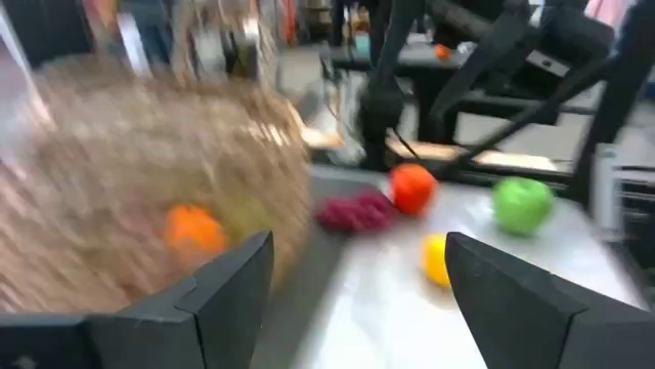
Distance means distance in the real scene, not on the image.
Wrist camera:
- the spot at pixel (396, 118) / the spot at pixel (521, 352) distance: 54 cm
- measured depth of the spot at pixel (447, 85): 22 cm
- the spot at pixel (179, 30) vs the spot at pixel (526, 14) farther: the spot at pixel (179, 30)
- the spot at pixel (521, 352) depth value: 7 cm
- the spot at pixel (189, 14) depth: 39 cm
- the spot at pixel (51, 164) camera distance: 24 cm
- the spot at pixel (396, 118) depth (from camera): 58 cm
